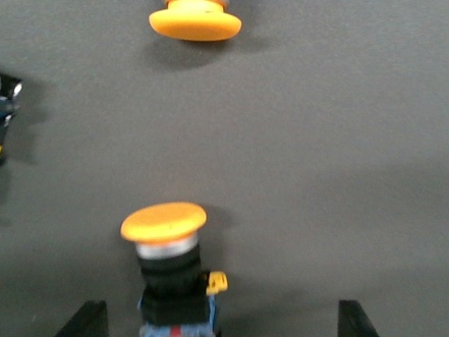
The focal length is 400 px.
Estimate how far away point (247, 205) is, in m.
0.202
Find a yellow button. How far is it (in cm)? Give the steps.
Pixel: (167, 222)
Edges: (120, 230), (205, 216)
Apparent size = sqrt((205 - 120)^2 + (230 - 216)^2) = 86 px
Actual size: about 3.9 cm
Depth = focal length * actual size / apparent size = 400 * 3.9 / 86 = 18.1 cm
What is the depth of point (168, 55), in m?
0.190
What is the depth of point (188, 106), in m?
0.194
